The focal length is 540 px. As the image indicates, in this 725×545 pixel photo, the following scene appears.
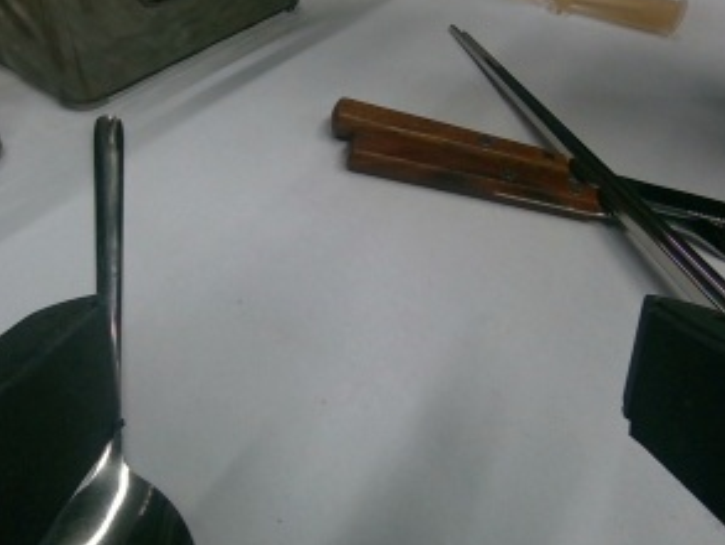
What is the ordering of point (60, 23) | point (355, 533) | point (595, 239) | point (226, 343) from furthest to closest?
1. point (595, 239)
2. point (60, 23)
3. point (226, 343)
4. point (355, 533)

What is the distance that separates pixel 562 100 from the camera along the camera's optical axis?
11.01 inches

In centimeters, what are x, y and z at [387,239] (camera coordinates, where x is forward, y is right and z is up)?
(18.9, 0.8, 1.2)

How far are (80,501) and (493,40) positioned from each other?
30.3 cm

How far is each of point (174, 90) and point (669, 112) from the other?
250 mm

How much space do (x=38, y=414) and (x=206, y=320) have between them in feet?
0.296

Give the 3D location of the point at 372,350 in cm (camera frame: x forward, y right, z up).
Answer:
(15.8, 0.3, -2.3)

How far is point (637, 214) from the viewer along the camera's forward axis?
209 millimetres

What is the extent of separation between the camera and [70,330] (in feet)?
0.225

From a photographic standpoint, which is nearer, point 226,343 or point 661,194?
point 226,343

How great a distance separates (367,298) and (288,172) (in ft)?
0.208

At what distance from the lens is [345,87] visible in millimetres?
248

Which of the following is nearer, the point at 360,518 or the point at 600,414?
the point at 360,518

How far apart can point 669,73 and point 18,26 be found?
334mm

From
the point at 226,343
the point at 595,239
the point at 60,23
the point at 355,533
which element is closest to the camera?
the point at 355,533

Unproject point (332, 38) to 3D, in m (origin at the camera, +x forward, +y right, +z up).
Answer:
(0.277, -0.016, 0.120)

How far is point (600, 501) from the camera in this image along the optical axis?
14.2 centimetres

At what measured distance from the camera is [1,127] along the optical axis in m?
0.186

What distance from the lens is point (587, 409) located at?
16.0 centimetres

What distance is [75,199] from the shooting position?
0.172 metres

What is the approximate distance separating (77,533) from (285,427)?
0.174 ft

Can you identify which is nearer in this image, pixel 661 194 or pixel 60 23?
pixel 60 23

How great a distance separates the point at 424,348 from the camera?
16.2cm
